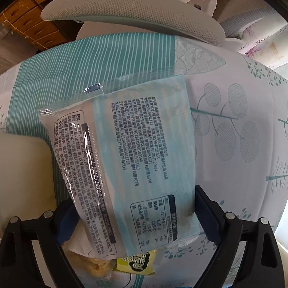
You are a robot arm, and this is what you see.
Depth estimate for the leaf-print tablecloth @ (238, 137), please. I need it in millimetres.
Around 106 millimetres.

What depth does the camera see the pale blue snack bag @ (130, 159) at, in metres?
Around 0.082 metres.

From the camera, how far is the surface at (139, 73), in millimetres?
Around 107 millimetres.

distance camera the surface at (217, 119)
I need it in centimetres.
Around 10.6 centimetres.

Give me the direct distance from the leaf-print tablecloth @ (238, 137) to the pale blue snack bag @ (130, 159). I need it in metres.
Around 0.101 metres.

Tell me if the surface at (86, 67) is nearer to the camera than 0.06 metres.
No.

